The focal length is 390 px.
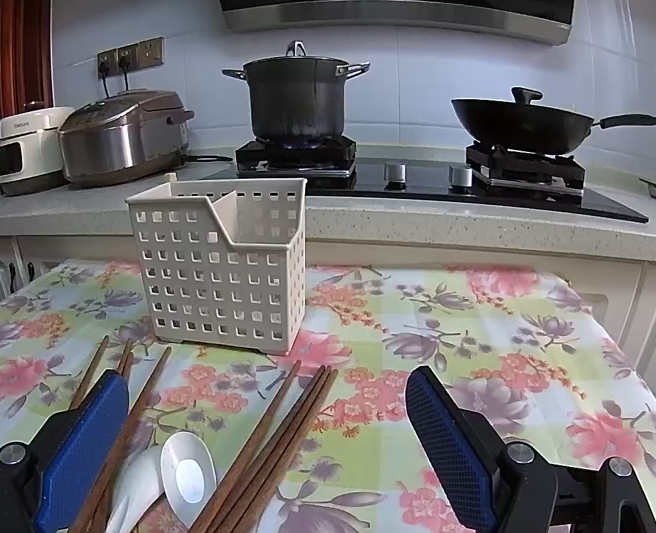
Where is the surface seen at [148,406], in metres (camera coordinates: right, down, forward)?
(-0.140, 0.113, 0.271)

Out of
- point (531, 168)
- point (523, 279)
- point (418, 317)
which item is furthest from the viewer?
point (531, 168)

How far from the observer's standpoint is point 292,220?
0.375 metres

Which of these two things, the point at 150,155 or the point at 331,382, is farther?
the point at 150,155

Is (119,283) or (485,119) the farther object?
(485,119)

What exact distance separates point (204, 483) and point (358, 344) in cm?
20.5

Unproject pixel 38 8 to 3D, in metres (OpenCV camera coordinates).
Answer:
(-0.984, -0.954, 0.859)

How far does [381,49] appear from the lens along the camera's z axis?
0.914m

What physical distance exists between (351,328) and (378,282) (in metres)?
0.116

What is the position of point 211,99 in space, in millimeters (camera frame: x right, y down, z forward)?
(-323, -488, 1014)

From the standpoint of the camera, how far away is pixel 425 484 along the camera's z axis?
214mm

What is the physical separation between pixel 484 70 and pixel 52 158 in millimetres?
1178

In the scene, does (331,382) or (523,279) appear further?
(523,279)

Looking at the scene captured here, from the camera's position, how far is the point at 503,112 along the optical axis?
0.591 metres

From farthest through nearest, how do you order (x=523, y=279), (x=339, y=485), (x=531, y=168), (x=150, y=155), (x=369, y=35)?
(x=369, y=35) → (x=150, y=155) → (x=531, y=168) → (x=523, y=279) → (x=339, y=485)

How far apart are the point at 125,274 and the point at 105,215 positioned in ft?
0.325

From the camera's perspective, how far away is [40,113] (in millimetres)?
738

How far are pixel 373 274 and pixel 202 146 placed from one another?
793 millimetres

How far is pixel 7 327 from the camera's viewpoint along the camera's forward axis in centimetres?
35.8

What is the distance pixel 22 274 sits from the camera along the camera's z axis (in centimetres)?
61.3

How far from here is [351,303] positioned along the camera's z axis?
44.7cm

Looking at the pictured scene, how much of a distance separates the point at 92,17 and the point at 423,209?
49.42 inches

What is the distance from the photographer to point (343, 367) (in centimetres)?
33.5
